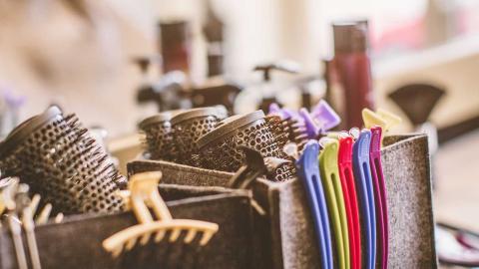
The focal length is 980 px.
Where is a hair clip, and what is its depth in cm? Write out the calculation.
Pixel: (147, 221)
Edges: (127, 206), (217, 230)
Span in the image = √((217 - 127)² + (230 - 206)²) = 93 px
Real span ≈ 6.7 cm
Depth = focal length × real span / span in the image = 980 × 6.7 / 93 = 70.6 cm
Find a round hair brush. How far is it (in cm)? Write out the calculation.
Pixel: (243, 135)
Edges: (197, 141), (280, 147)
Span in the image = √((280 - 197)² + (147 - 141)²) = 83 px
Real span ≈ 6.8 cm
Depth = focal length × real span / span in the image = 980 × 6.8 / 83 = 80.3 cm
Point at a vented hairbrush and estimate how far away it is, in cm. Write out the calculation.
Pixel: (160, 135)
Edges: (158, 114), (161, 158)
Span in the image = √((161 - 158)² + (158 - 114)²) = 44 px
Real span ≈ 4.0 cm
Depth = focal length × real span / span in the image = 980 × 4.0 / 44 = 89.1 cm
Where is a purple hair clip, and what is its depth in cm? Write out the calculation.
Pixel: (324, 116)
Edges: (316, 105), (333, 127)
Span in the image = √((333 - 316)² + (127 - 105)²) = 28 px
Real span ≈ 2.5 cm
Depth = focal length × real span / span in the image = 980 × 2.5 / 28 = 87.5 cm
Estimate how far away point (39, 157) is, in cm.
75.1
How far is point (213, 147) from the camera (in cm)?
79.6
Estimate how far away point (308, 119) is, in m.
0.880
